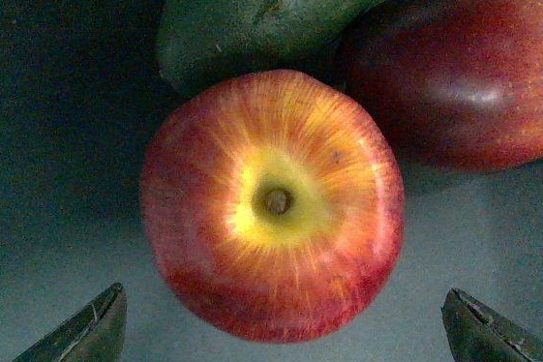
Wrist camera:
Question: Which horizontal and vertical shift centers the end effector on the adjoining green fruit @ (254, 15)?
Answer: Left 8 millimeters, up 63 millimeters.

Question: After a 20 millimeters push forward along its pointing axis, is the end effector still shy of the adjoining green fruit @ (254, 15)? (Y/N)
Answer: Y.

